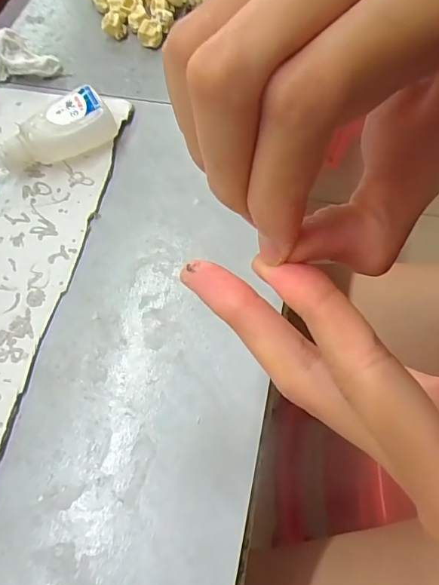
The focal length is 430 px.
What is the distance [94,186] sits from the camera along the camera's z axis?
25.0 cm

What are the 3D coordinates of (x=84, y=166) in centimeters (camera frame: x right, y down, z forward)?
(-8.0, -7.5, 25.6)

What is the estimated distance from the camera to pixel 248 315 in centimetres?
12.8

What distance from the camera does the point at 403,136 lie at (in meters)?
0.12

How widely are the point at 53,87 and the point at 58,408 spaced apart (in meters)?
0.21

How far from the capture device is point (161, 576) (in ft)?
0.57

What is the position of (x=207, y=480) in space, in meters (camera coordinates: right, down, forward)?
(-0.005, 0.081, 0.188)

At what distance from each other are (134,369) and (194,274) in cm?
9.1

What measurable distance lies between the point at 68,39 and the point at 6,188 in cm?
13.2

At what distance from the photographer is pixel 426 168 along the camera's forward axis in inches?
4.63

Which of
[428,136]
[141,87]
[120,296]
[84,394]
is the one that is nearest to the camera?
[428,136]

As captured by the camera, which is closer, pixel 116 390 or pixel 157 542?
pixel 157 542

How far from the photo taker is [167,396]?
202 millimetres

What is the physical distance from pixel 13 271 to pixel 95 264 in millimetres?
42

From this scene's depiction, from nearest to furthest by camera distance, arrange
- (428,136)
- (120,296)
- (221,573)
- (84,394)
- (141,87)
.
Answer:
(428,136) → (221,573) → (84,394) → (120,296) → (141,87)

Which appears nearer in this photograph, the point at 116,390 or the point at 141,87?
the point at 116,390

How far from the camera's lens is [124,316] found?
0.22 metres

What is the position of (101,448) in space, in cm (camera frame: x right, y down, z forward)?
(-5.2, 6.9, 19.4)

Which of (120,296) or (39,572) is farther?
(120,296)

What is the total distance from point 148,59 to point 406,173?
0.24 metres

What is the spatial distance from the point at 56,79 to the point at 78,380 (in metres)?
0.21

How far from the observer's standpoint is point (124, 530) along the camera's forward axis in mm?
180

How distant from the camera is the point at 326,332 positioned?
0.11 meters
